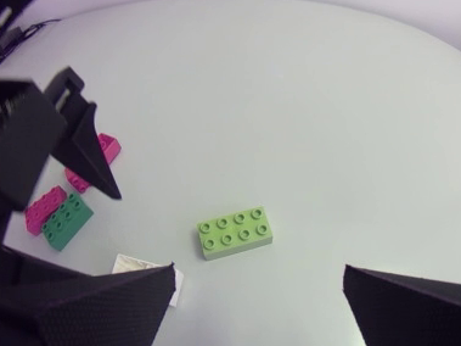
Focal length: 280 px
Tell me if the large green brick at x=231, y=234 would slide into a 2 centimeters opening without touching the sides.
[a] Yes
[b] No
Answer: [b] No
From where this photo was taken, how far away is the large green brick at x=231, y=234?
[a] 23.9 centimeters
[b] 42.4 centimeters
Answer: [a] 23.9 centimeters
